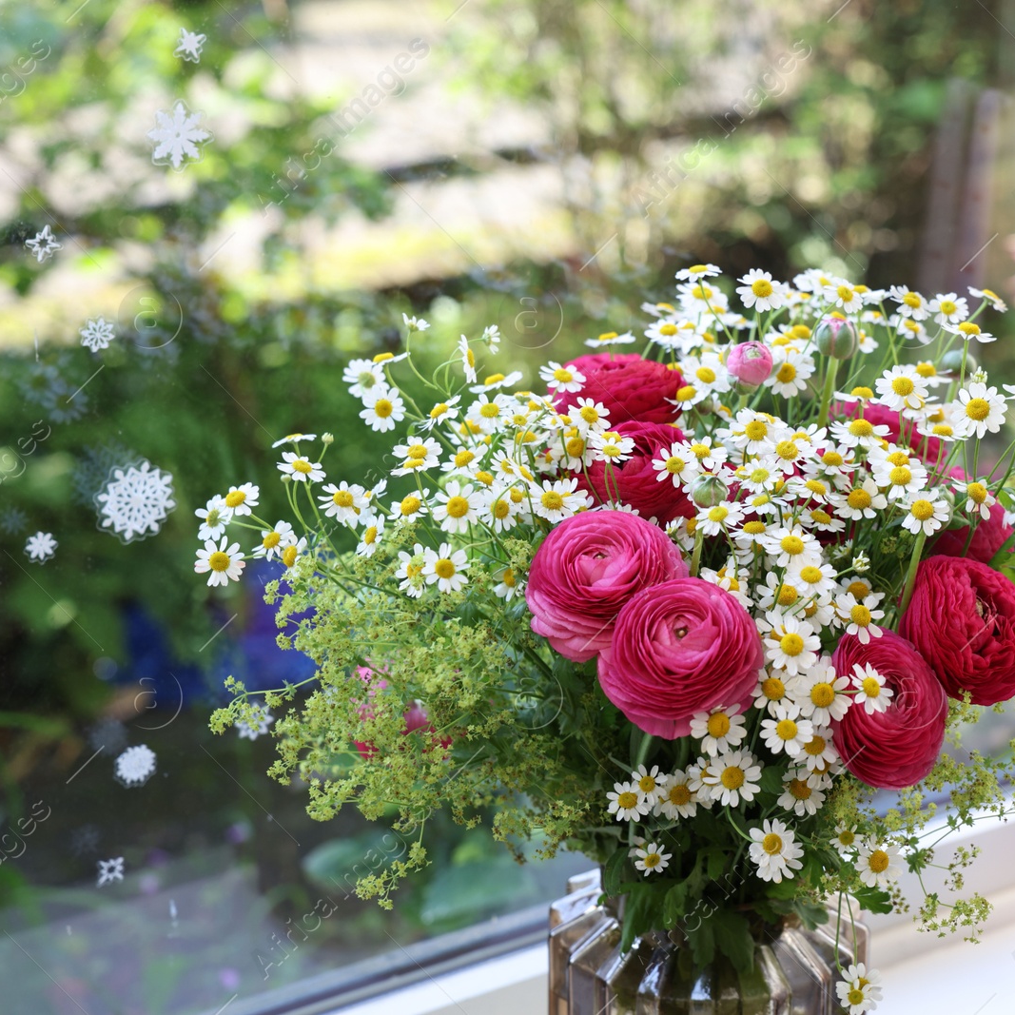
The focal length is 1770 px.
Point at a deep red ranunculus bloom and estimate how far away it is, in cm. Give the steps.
Location: (680, 654)
Opposite edges: (612, 700), (748, 612)
Apparent span = sqrt((748 - 612)**2 + (700 - 612)**2) = 162 px
Physical span ~ 6.0 cm
Depth = focal length * physical span / apparent span = 1770 * 6.0 / 162 = 65.6 cm
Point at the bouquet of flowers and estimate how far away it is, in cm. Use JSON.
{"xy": [683, 600], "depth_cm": 65.6}
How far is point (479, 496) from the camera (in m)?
0.690
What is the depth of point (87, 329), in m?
0.807
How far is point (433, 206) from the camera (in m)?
0.885
